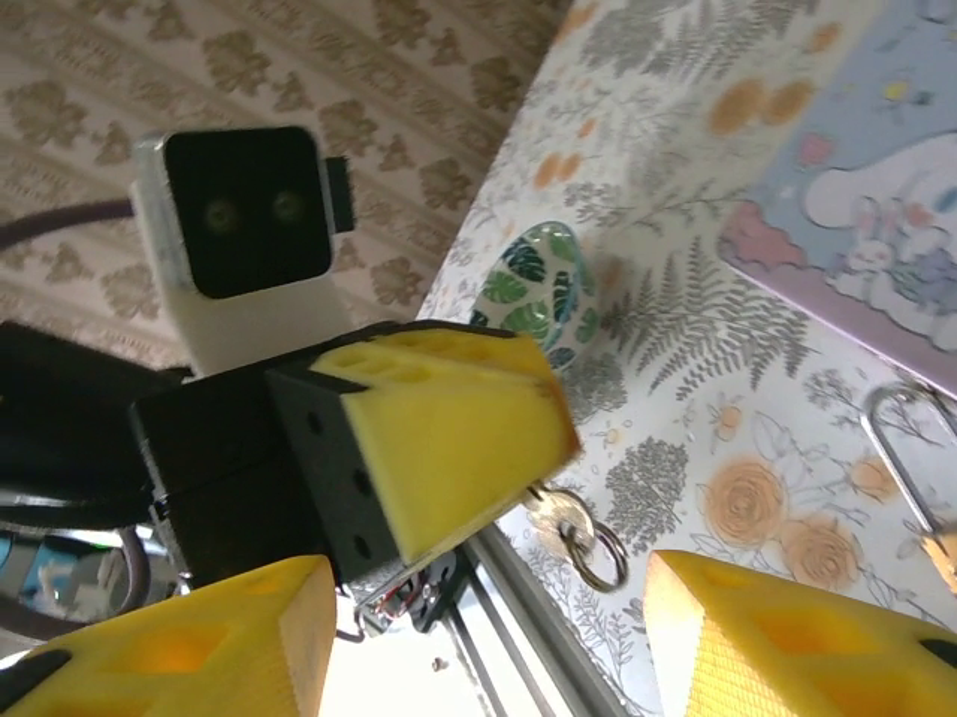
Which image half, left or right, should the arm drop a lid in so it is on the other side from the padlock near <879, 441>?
left

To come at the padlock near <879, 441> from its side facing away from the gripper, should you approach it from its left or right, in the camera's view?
right

